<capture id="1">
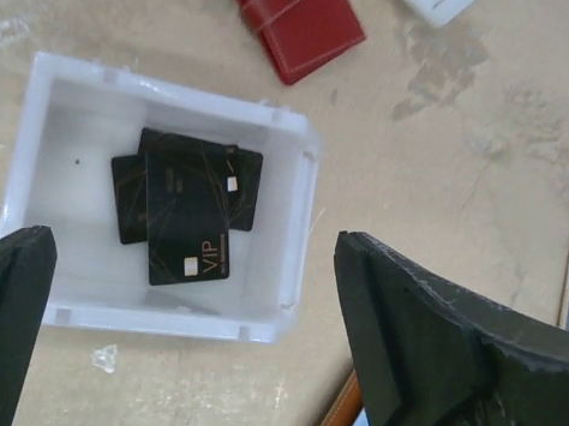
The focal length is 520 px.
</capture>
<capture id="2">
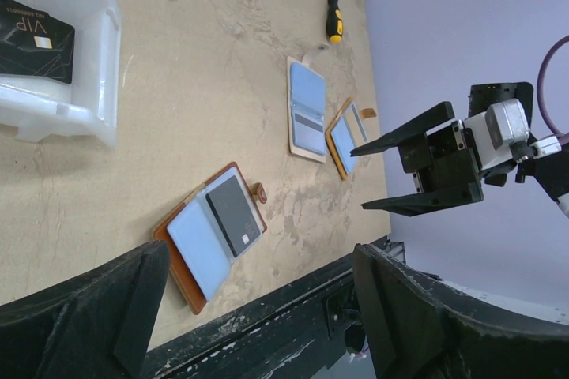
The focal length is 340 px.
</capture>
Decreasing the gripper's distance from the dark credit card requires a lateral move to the left.
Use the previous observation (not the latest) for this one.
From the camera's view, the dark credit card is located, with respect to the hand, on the left.
